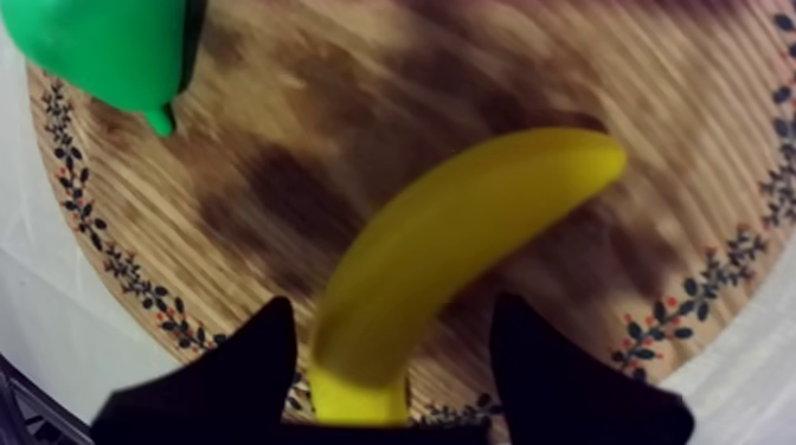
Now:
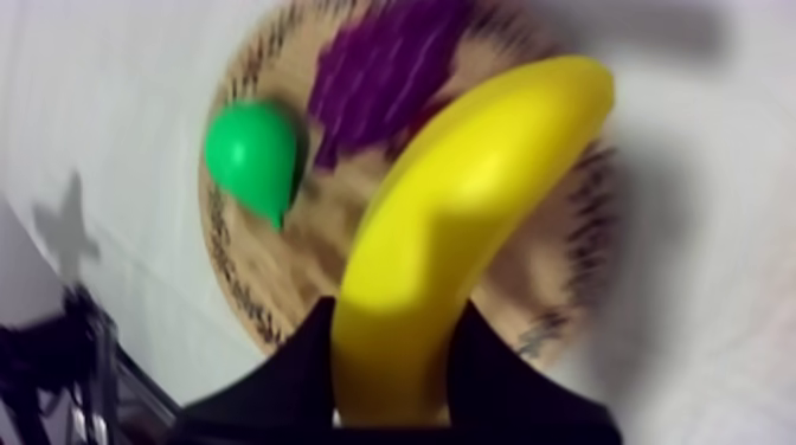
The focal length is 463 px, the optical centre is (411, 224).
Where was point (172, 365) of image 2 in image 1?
[64, 377]
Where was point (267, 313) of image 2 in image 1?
[173, 296]
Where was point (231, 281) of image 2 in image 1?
[102, 245]
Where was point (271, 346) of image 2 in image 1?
[193, 350]
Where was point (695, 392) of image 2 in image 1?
out of view
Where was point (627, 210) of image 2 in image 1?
out of view
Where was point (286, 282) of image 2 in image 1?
[194, 234]
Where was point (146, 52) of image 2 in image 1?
out of view
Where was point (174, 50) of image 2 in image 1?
out of view
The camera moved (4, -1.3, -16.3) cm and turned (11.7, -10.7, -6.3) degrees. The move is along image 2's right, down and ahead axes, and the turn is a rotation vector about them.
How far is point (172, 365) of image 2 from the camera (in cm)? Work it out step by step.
Match in image 1: (64, 377)
Lens distortion: too large to triangulate
Estimated depth ≈ 43.7 cm
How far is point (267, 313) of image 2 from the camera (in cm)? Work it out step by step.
Match in image 1: (173, 296)
Lens distortion: too large to triangulate
Estimated depth ≈ 34.8 cm
